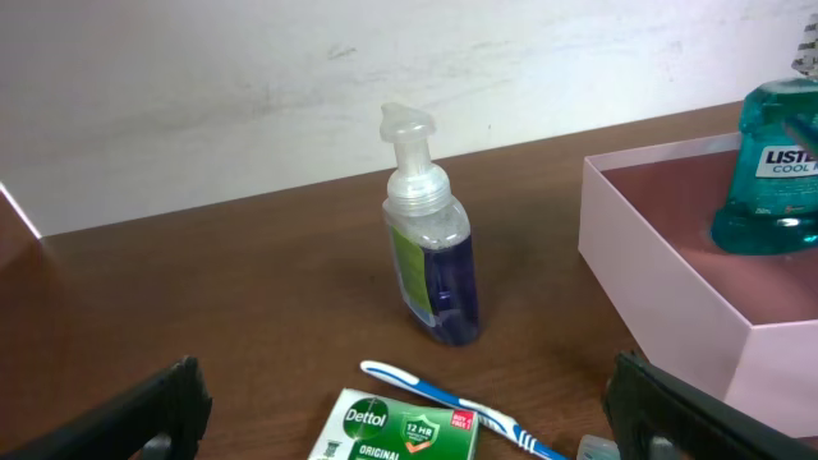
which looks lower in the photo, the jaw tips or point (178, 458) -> point (178, 458)
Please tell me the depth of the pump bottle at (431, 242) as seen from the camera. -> approximately 0.265m
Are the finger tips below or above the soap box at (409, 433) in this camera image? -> above
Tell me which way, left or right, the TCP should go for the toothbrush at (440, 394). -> right
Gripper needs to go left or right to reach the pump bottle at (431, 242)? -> right
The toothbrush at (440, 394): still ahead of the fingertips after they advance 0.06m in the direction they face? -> yes
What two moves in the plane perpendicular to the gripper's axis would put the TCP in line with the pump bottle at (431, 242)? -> right 0.014m, down 0.051m
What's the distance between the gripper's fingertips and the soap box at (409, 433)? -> approximately 0.155m
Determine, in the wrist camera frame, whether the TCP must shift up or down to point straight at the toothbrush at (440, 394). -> down
